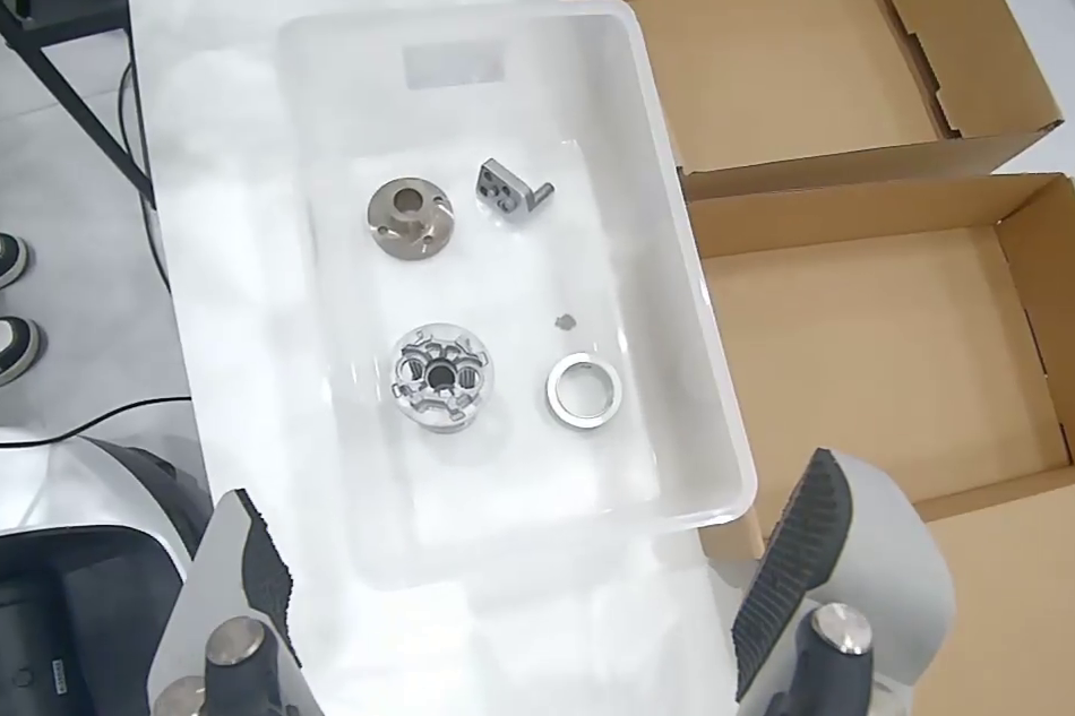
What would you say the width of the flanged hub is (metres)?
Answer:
Around 0.054 meters across.
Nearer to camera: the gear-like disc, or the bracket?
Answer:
Looks like the gear-like disc.
